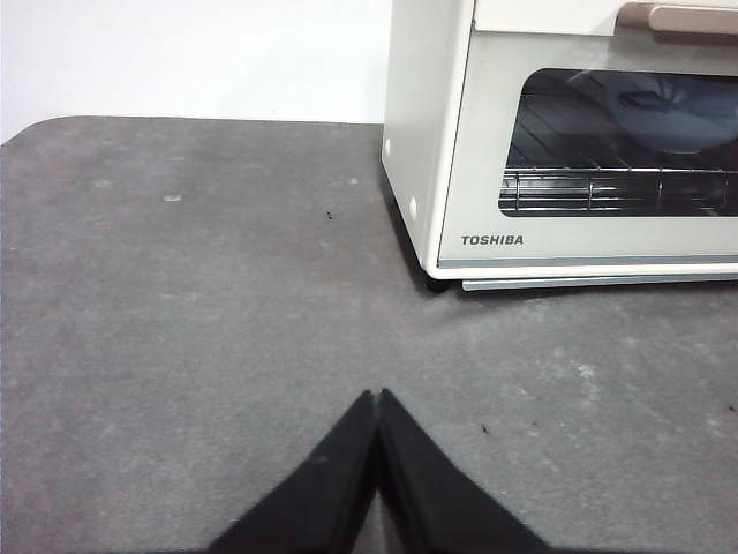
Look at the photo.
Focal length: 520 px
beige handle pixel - column 692, row 17
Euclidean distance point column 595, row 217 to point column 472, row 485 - 29.8 centimetres
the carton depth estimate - not visible
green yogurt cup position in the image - not in frame
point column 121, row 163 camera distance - 53.6 centimetres
